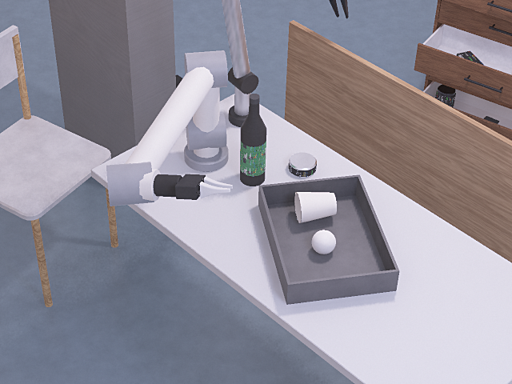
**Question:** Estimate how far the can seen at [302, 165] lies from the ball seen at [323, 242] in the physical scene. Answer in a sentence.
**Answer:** Going straight from the ball seen at [323, 242] to the can seen at [302, 165] covers 0.36 meters.

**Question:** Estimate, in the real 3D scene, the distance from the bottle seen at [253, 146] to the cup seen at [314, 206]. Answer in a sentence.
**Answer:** The actual distance between the bottle seen at [253, 146] and the cup seen at [314, 206] is close to 0.25 meters.

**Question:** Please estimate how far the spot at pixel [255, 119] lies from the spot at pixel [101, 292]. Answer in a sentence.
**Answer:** Between the spot at pixel [255, 119] and the spot at pixel [101, 292], the distance is 1.21 meters.

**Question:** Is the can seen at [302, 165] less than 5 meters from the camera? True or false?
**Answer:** True

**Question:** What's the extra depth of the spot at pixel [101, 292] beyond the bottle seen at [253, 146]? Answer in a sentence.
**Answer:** The distance from the camera to the spot at pixel [101, 292] minus the distance to the bottle seen at [253, 146] comes out to 0.85 meters.

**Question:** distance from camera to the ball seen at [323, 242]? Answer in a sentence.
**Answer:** The ball seen at [323, 242] lies at roughly 2.76 meters from the camera.

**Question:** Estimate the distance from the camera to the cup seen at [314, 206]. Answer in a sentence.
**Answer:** The distance from the camera to the cup seen at [314, 206] is 2.85 meters.

